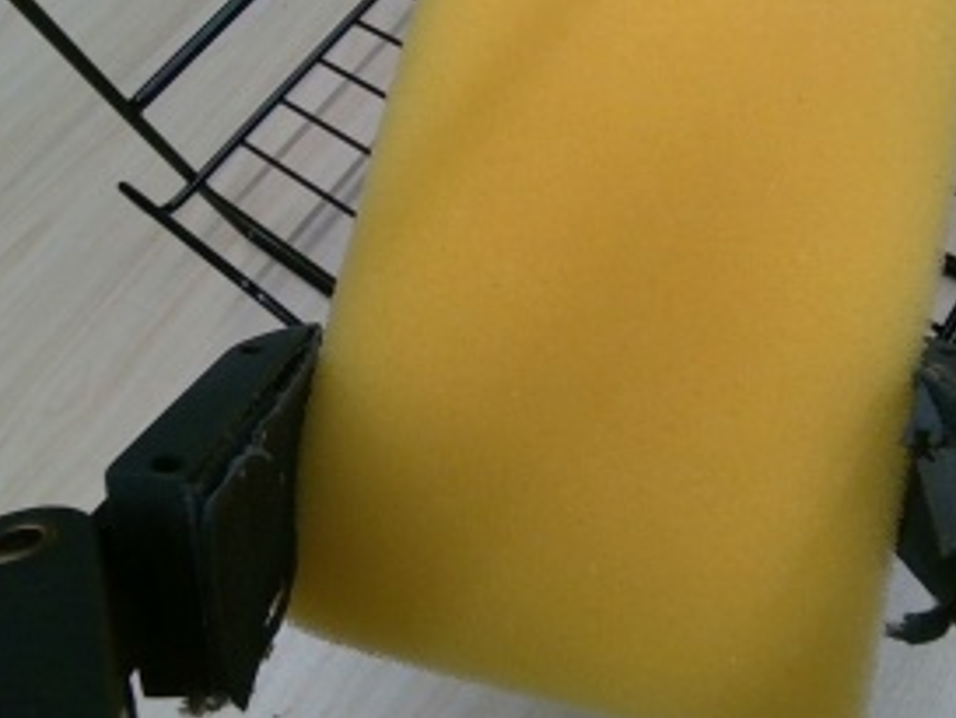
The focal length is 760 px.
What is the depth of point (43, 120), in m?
0.291
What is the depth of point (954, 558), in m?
0.076
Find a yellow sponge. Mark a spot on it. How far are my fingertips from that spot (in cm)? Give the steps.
Where the fingertips would meet: at (590, 387), depth: about 11.4 cm
Yellow sponge: at (600, 478), depth: about 8.2 cm
Forward = object depth - fingertip depth = 8.2 - 11.4 = -3.2 cm
Right of the fingertips: about -0.2 cm
Down from the fingertips: about 0.8 cm
Straight-line distance = sqrt(forward^2 + right^2 + down^2) = sqrt((-3.2)^2 + (-0.2)^2 + 0.8^2) = 3.3 cm
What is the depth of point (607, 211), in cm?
8.4
